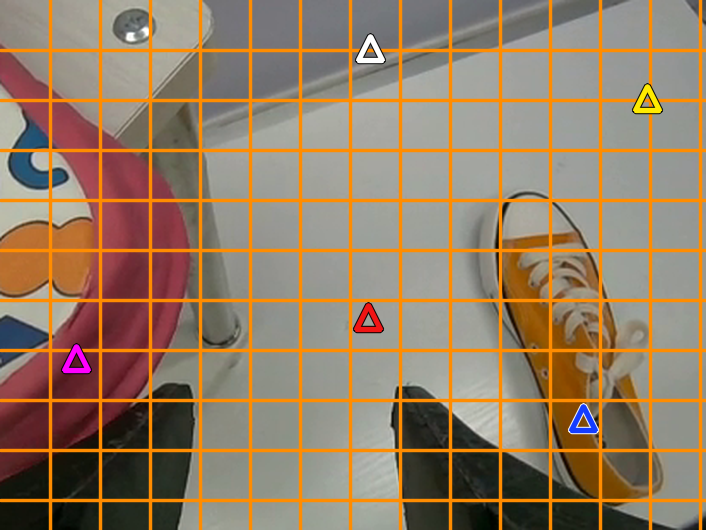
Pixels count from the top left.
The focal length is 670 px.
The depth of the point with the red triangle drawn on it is 53.1 centimeters.
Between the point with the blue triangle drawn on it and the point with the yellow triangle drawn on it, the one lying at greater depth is the point with the yellow triangle drawn on it.
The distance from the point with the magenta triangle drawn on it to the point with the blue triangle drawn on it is 40.6 centimeters.
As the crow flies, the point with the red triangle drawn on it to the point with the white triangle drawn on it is 25.3 centimeters.
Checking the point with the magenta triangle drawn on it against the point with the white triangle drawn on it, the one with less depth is the point with the magenta triangle drawn on it.
